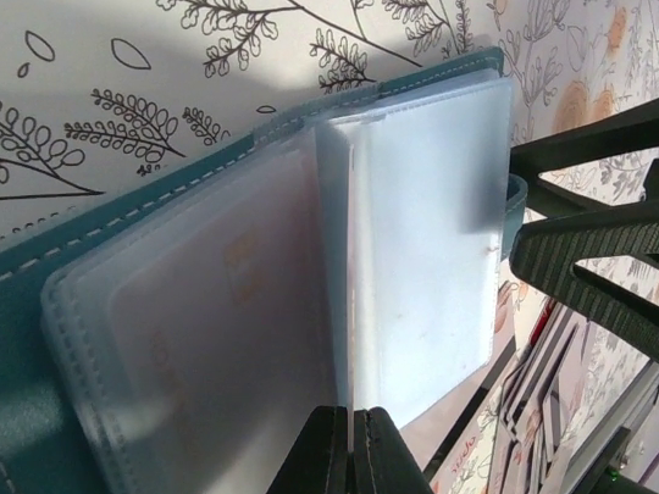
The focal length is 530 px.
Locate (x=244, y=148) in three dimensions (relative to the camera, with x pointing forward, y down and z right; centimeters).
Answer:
(10.2, -1.9, -1.6)

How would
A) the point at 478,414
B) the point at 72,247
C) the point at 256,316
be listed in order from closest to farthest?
the point at 72,247, the point at 256,316, the point at 478,414

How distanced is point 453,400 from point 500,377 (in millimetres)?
48

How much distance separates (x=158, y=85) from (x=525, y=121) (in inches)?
5.78

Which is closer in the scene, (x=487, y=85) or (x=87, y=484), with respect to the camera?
(x=87, y=484)

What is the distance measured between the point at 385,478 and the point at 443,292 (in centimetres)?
8.9

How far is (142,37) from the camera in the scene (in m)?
0.083

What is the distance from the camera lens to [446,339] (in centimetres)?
15.7

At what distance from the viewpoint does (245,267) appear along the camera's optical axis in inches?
3.91

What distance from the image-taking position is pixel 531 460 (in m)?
0.316

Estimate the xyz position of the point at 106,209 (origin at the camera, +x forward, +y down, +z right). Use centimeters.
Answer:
(8.5, -0.6, -3.5)

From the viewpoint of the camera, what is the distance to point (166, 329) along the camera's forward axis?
0.089m

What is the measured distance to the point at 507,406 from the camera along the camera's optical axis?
0.255m

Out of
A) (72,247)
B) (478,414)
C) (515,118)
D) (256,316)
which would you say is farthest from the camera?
(478,414)

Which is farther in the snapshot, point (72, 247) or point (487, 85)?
point (487, 85)

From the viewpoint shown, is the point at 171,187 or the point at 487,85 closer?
the point at 171,187

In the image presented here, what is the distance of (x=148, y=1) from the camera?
0.271 ft

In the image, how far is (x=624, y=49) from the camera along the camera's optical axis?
252mm

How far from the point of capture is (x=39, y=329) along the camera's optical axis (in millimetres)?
79

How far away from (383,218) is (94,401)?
0.234ft

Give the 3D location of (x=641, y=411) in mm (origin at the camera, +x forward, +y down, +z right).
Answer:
(646, 206, 389)

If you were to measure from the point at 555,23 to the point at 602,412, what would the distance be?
0.400 metres

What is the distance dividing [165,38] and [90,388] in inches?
2.25
